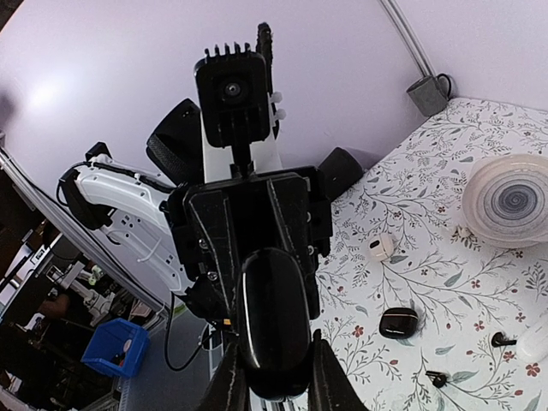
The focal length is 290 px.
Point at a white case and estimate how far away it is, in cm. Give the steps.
Location: (381, 248)
Opposite edges: (368, 249), (392, 245)
Size in the image = sqrt((392 - 368)^2 + (249 - 245)^2) = 24 px
Physical size ≈ 4.1 cm
Distance from the camera = focal length * physical size / size in the image = 290 * 4.1 / 24 = 49.5 cm
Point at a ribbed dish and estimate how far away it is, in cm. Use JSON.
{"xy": [513, 199], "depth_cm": 34.5}
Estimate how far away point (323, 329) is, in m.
0.441
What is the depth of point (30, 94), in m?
0.515
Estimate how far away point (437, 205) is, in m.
0.467
